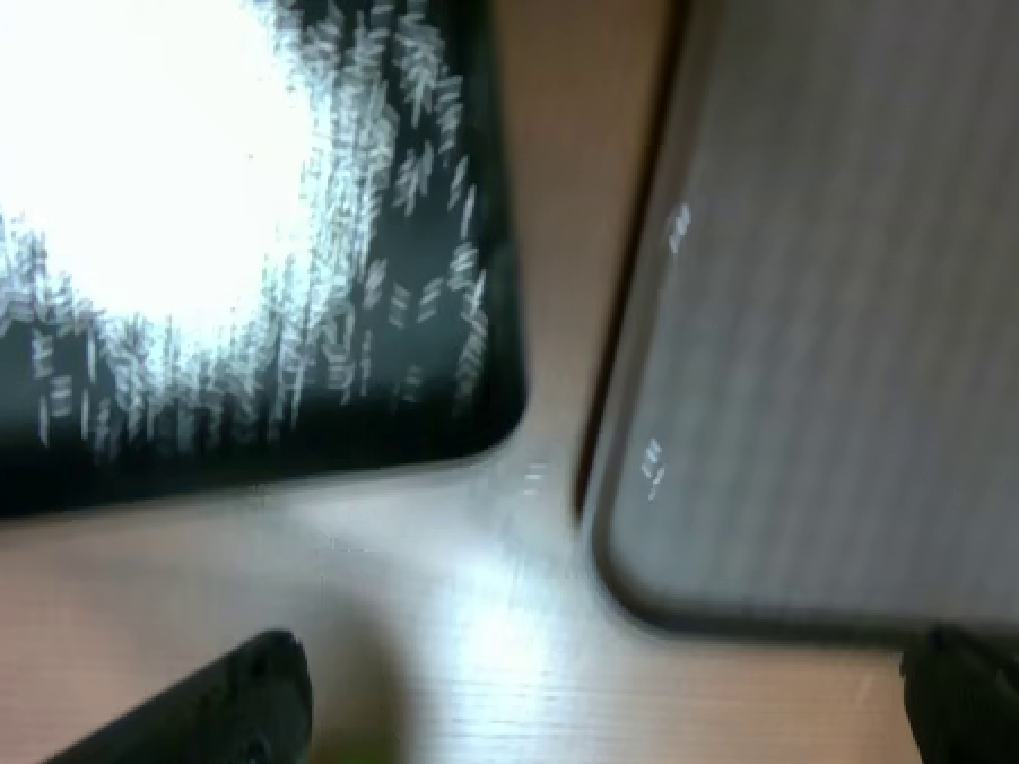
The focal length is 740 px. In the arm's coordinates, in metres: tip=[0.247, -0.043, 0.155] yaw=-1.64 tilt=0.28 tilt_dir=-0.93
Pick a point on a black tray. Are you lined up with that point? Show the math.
Black tray: pixel (21, 455)
Spot straight below the gripper: (498, 382)
Offset right in the picture ≈ -0.148 m
Offset up in the picture ≈ -0.019 m
Picture right, in the arm's axes = (cos(yaw), sin(yaw)) = (cos(-1.64), sin(-1.64)) = (-0.069, -0.998)
Picture up, in the arm's axes = (-sin(yaw), cos(yaw)) = (0.998, -0.069)
Move = offset right × picture right + offset up × picture up = -0.148 × (-0.069, -0.998) + (-0.019) × (0.998, -0.069) = (-0.009, 0.149) m
Target = tip + move = (0.247, -0.043) + (-0.009, 0.149) = (0.238, 0.106) m
Distance to move = √((-0.009)² + 0.149²) = 0.149 m
Lined up (within 0.02 m)? 0.149 ≥ 0.02, so no
